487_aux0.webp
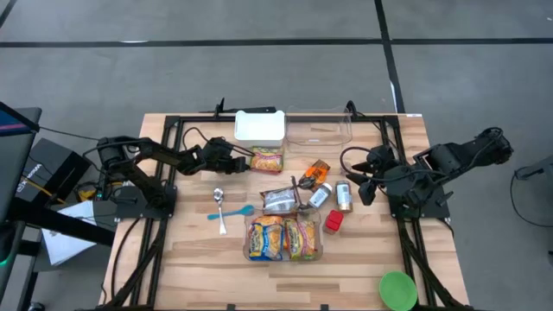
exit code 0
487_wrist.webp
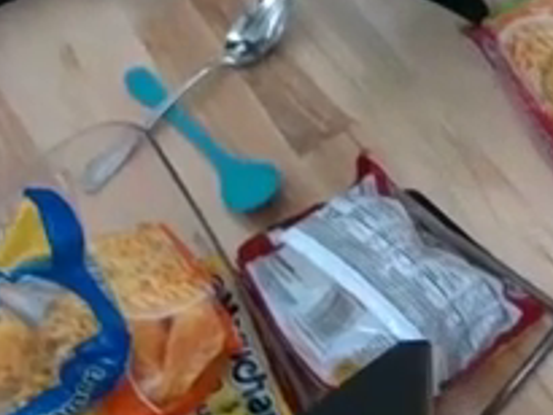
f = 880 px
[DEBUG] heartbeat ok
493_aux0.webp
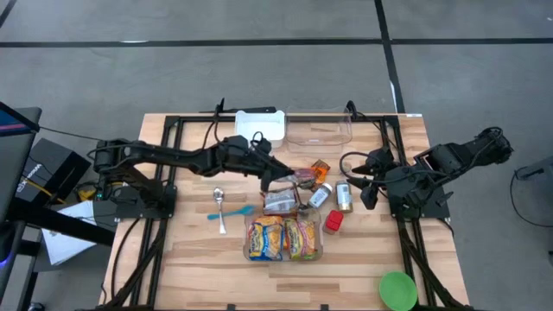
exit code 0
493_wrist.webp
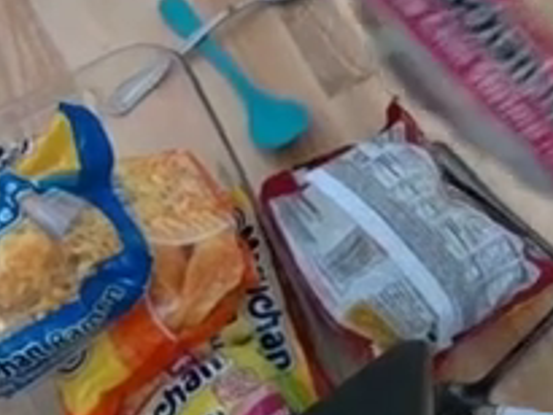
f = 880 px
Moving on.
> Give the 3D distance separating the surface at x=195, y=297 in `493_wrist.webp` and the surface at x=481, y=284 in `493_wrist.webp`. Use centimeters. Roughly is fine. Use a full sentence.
Between the surface at x=195, y=297 in `493_wrist.webp` and the surface at x=481, y=284 in `493_wrist.webp`, the distance is 13 cm.
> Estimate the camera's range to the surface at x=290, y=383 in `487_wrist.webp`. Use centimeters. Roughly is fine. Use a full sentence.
The estimated depth of the surface at x=290, y=383 in `487_wrist.webp` from the camera is 42 cm.
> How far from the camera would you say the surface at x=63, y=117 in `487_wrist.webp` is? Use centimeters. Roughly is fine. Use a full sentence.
The camera sees the surface at x=63, y=117 in `487_wrist.webp` at a depth of 63 cm.
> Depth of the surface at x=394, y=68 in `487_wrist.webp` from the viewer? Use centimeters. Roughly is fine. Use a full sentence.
Seen from the camera, the surface at x=394, y=68 in `487_wrist.webp` lies at a depth of 55 cm.
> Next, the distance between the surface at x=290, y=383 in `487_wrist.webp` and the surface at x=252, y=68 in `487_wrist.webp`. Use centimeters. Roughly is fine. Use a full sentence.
The straight-line distance between the surface at x=290, y=383 in `487_wrist.webp` and the surface at x=252, y=68 in `487_wrist.webp` is 25 cm.
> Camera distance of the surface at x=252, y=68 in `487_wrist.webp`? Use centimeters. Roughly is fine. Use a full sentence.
In camera coordinates, the surface at x=252, y=68 in `487_wrist.webp` has a depth of 59 cm.
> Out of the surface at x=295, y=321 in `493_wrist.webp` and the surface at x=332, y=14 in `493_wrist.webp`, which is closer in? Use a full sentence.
Between the surface at x=295, y=321 in `493_wrist.webp` and the surface at x=332, y=14 in `493_wrist.webp`, the one more in the foreground is the surface at x=295, y=321 in `493_wrist.webp`.
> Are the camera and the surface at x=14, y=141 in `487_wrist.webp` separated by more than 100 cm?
Nope
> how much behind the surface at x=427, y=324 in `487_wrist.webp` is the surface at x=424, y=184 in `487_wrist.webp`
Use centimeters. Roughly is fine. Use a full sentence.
The surface at x=424, y=184 in `487_wrist.webp` is more remote from the camera than the surface at x=427, y=324 in `487_wrist.webp` by 9 cm.
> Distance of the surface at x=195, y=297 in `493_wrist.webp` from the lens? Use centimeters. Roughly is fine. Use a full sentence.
The z-distance from the camera to the surface at x=195, y=297 in `493_wrist.webp` is 40 cm.
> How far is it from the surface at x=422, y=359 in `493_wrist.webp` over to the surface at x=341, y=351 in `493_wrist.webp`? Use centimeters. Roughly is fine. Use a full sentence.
distance from the surface at x=422, y=359 in `493_wrist.webp` to the surface at x=341, y=351 in `493_wrist.webp` is roughly 32 cm
